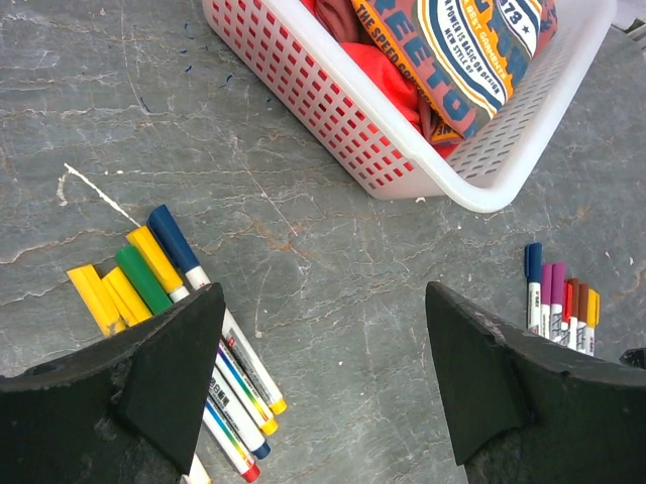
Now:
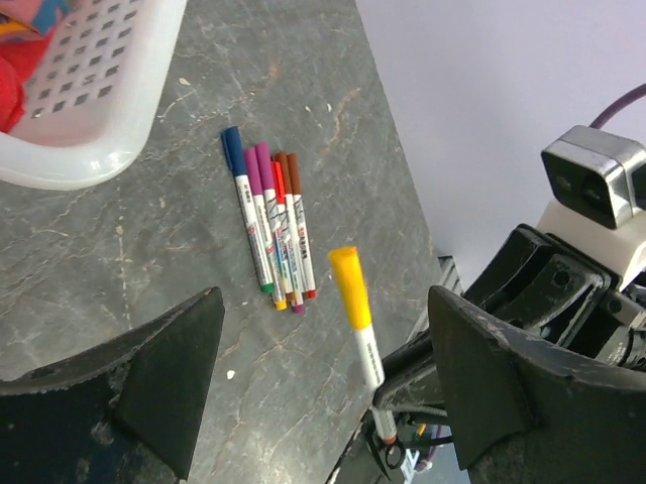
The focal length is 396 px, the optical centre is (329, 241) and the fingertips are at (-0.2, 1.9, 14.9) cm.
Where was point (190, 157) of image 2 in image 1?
[497, 255]
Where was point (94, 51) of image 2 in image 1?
[484, 153]
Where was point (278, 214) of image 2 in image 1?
[560, 329]
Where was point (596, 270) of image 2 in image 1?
out of view
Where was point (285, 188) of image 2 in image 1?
[572, 310]
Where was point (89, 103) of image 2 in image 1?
[478, 176]
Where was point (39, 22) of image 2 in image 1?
[466, 133]
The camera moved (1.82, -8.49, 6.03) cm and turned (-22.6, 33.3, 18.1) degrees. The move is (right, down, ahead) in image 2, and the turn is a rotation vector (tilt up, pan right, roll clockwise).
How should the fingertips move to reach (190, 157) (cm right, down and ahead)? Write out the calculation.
Match in image 1: (497, 255)
Lens distortion: small
Without the rotation = (497, 255) rotated by (22.6, -33.3, -18.1) degrees = (231, 77)
Parallax in y = 77 - 157 = -80 px
Pixels from centre = 77 - 241 = -164 px
Depth = (focal length * move down - pixels from centre * move ahead) / parallax = (396 * (-8.49) - (-164) * 6.03) / (-80) = (-3362.04 - (-988.92)) / (-80) = -2373.12 / (-80) = 29.7 cm
Right of the camera = (x - centre x) * depth / focal length = (190 - 329) * 29.7 / 396 = -10.4 cm
Down from the camera = (y - centre y) * depth / focal length = (157 - 241) * 29.7 / 396 = -6.3 cm
From the fingertips = (right, down, depth) - fingertips = (-10.4, -6.3, 29.7) - (-0.2, 1.9, 14.9) = (-10.2, -8.2, 14.8) cm
Between the fingers? no
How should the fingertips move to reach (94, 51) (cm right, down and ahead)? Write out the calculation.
Match in image 1: (484, 153)
Lens distortion: small
Without the rotation = (484, 153) rotated by (22.6, -33.3, -18.1) degrees = (183, -48)
Parallax in y = -48 - 51 = -99 px
Pixels from centre = -48 - 241 = -289 px
Depth = (focal length * move down - pixels from centre * move ahead) / parallax = (396 * (-8.49) - (-289) * 6.03) / (-99) = (-3362.04 - (-1742.67)) / (-99) = -1619.37 / (-99) = 16.4 cm
Right of the camera ~ -9.9 cm
Down from the camera ~ -8.0 cm
From the fingertips = (right, down, depth) - fingertips = (-9.9, -8.0, 16.4) - (-0.2, 1.9, 14.9) = (-9.7, -9.9, 1.5) cm
Between the fingers? no
